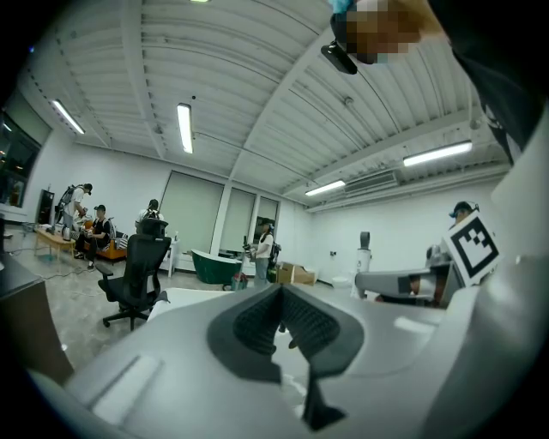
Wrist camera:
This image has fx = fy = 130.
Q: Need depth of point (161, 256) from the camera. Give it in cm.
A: The camera is 97.7 cm from point (161, 256).
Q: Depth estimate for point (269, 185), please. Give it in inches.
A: Close to 156.6 in.
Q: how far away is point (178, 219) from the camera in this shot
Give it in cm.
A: Around 288.2 cm.
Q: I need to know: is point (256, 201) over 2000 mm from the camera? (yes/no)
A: yes
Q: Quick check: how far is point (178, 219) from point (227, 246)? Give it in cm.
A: My estimate is 151.6 cm.
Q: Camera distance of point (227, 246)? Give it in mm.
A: Maybe 3476 mm.
